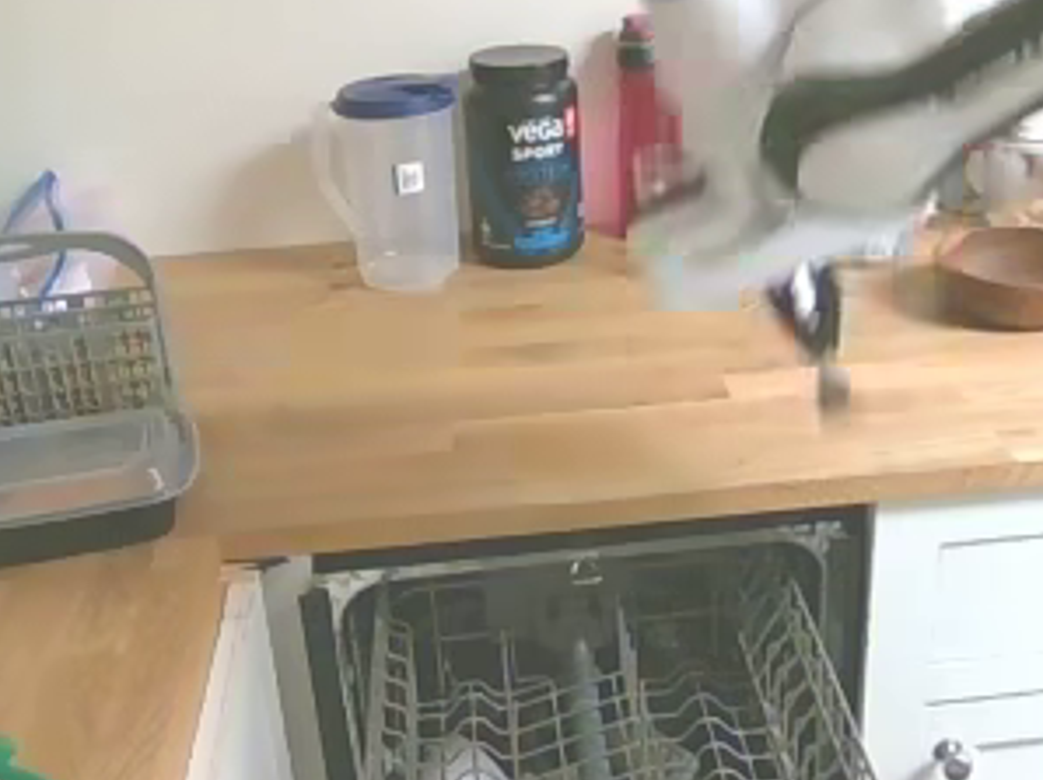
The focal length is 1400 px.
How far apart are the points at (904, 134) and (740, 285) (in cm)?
25.4
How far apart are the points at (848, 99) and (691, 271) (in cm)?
24.3
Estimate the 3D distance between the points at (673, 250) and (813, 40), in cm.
20.0
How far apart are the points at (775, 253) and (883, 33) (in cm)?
22.4
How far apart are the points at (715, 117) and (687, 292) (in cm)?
15.2
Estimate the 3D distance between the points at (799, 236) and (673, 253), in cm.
8.7
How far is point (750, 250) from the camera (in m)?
0.942
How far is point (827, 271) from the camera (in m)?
0.976
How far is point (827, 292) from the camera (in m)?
0.989
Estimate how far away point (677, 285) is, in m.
0.951
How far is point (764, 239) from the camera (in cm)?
93.9
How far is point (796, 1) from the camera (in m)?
0.802
